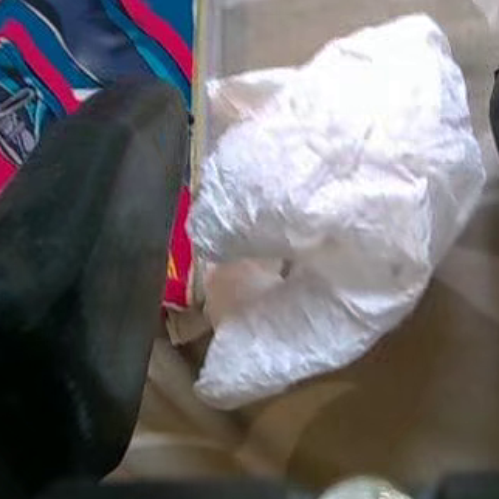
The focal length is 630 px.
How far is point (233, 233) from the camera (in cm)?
9.5
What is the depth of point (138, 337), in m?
0.073
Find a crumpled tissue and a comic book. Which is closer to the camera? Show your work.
Crumpled tissue: at (332, 206), depth ≈ 8.7 cm
Comic book: at (16, 20), depth ≈ 13.3 cm
Depths: 8.7 < 13.3
Closer: crumpled tissue
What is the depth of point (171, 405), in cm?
12.8
